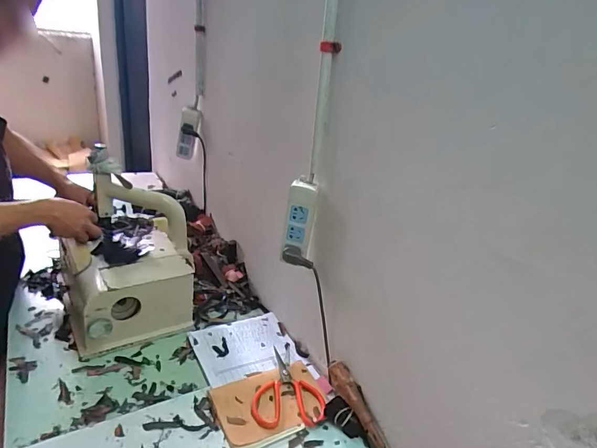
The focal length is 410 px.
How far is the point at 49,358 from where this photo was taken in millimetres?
798

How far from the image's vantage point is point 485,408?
0.516 meters

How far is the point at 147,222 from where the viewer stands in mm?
1042

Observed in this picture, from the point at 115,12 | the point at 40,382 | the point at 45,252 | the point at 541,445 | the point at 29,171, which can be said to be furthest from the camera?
the point at 115,12

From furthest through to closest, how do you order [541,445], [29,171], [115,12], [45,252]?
1. [115,12]
2. [45,252]
3. [29,171]
4. [541,445]

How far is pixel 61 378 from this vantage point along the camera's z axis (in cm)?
75.2

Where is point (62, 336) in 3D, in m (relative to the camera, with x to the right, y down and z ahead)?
(-0.497, 0.235, 0.854)

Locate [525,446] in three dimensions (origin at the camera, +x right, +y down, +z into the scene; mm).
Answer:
(264, 259, 473)

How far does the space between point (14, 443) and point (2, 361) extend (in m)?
0.197

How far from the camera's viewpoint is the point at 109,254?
0.885m

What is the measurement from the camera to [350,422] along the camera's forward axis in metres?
0.719

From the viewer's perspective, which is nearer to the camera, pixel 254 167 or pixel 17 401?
pixel 17 401

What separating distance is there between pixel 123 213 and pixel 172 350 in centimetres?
37.1

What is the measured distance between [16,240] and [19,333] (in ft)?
0.735

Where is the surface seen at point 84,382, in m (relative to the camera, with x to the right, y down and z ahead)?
(-0.397, 0.294, 0.753)

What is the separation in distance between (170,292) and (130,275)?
0.087m

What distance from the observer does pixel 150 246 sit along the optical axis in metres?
0.927

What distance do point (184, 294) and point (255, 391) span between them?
264mm

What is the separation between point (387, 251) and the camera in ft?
2.363

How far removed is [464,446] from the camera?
0.558m

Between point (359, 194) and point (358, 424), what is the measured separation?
1.329ft

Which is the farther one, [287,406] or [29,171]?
[29,171]

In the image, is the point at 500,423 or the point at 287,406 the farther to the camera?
the point at 287,406
